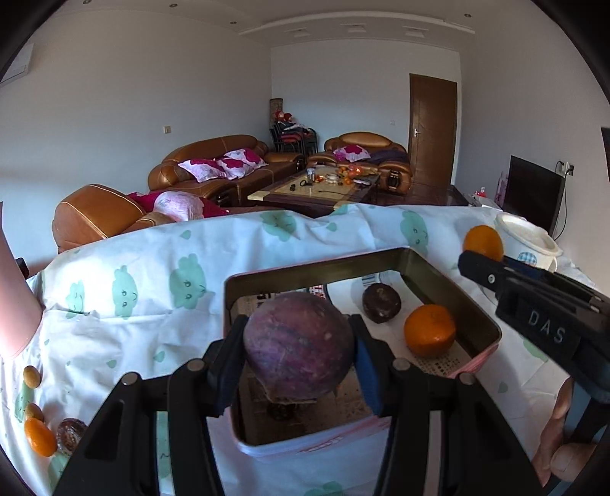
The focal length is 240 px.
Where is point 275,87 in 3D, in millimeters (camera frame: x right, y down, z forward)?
(-444, -3385, 3610)

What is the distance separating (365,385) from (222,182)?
7.168ft

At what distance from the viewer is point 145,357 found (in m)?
0.168

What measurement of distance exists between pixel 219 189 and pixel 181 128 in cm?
128.6

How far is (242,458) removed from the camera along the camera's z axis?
0.108 m

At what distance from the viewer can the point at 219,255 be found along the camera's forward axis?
244mm

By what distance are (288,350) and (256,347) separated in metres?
0.014

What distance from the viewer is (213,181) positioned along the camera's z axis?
197.5 cm

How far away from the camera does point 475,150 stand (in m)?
2.408

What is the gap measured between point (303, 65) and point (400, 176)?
282.9 centimetres

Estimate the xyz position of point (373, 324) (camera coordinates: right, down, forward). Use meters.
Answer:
(0.070, 0.059, 0.206)

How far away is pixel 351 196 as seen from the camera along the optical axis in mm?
1542

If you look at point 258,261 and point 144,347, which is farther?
point 258,261

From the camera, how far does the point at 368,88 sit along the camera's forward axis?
312.6 centimetres

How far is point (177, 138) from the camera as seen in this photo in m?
2.263

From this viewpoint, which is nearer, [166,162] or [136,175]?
[136,175]

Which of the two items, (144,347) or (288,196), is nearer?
(144,347)
